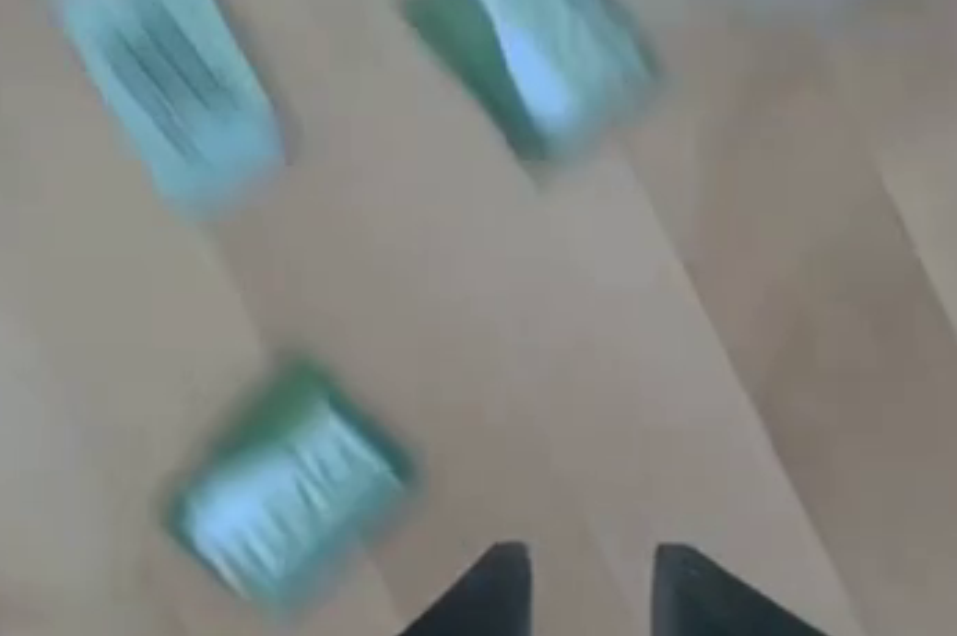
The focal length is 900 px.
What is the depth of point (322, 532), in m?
0.21
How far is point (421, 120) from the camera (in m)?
0.20
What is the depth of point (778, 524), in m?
0.20
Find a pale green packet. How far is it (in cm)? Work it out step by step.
Position in the image: (139, 12)
Opposite edges: (114, 109), (235, 43)
Size in pixels = √((235 - 114)² + (109 - 43)²) = 138 px
Actual size ≈ 3.2 cm
Distance from the camera = focal length × actual size / size in pixels = 900 × 3.2 / 138 = 20.9 cm
